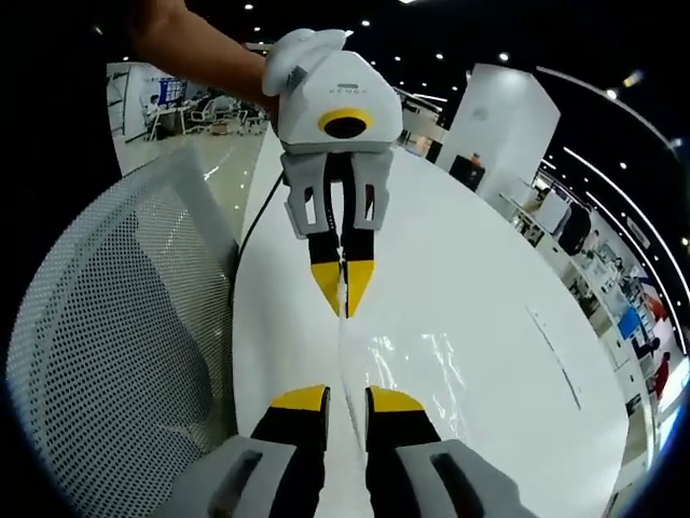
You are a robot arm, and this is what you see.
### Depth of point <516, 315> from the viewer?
Approximately 0.381 metres.

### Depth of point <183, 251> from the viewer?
Approximately 0.218 metres.

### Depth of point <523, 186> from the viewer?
Approximately 1.773 metres.

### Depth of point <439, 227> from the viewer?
Approximately 0.561 metres.

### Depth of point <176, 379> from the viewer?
Approximately 0.143 metres.

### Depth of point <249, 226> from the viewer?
Approximately 0.350 metres.

